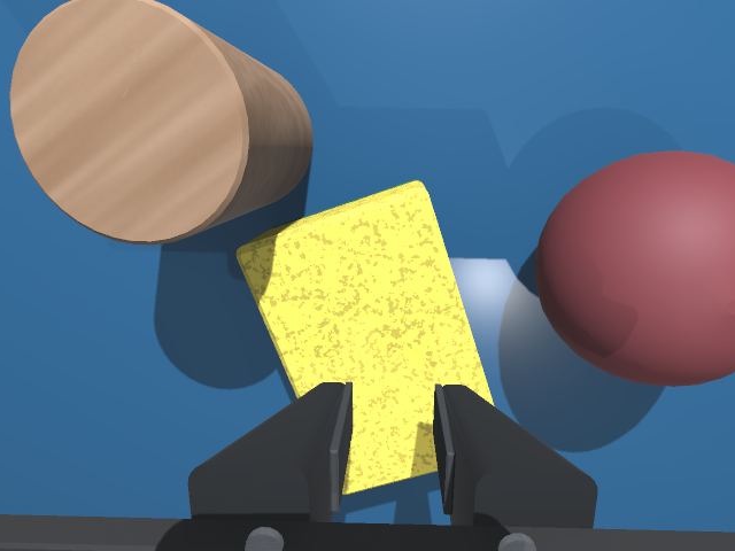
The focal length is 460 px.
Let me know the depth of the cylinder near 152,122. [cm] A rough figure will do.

Maybe 9 cm.

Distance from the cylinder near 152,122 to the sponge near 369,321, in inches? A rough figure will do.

I'd say 3 in.

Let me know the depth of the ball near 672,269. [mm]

It's roughly 99 mm from the lens.

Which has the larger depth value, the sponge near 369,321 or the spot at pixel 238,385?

The spot at pixel 238,385 is farther.

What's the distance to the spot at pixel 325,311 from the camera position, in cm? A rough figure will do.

Approximately 14 cm.

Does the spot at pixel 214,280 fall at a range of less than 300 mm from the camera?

Yes

